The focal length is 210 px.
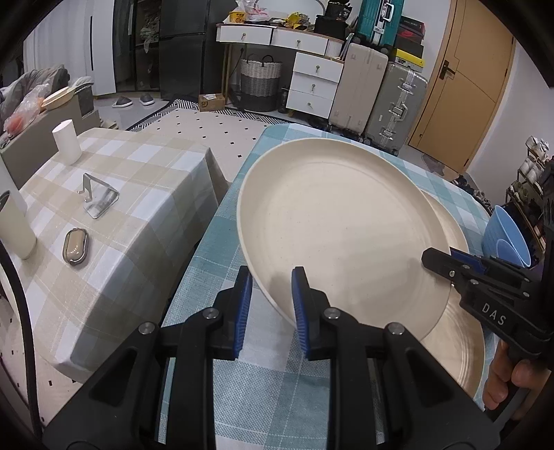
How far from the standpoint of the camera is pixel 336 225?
20.5 centimetres

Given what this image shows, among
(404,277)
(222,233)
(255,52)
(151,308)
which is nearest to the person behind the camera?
(404,277)

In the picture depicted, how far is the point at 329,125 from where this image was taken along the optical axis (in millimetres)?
1876

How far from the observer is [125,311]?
1.144 feet

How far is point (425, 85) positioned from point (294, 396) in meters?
2.149

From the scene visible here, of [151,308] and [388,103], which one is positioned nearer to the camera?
[151,308]

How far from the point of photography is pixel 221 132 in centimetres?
159.0

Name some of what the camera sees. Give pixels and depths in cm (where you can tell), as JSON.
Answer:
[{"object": "teal-checked table", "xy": [215, 235], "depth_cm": 28.0}, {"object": "large cream plate", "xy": [339, 235], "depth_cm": 19.9}, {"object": "beige-checked table", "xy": [145, 180], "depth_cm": 47.9}, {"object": "metal stand", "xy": [99, 201], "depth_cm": 40.3}, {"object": "small case", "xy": [76, 248]}, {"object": "white cup", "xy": [68, 145]}]

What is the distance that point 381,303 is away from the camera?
0.528 ft

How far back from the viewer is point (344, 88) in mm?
1563

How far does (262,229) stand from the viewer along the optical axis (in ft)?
0.594

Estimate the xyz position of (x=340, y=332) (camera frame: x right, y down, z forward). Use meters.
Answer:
(0.025, 0.042, 0.066)

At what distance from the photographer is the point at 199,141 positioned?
1.463 m

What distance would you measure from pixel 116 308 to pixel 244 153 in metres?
1.275

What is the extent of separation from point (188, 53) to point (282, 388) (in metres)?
2.479

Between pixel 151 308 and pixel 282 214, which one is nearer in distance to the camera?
pixel 282 214

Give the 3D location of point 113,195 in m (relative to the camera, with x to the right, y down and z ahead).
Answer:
(-0.399, -0.055, 0.426)

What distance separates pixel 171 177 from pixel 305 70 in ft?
5.499
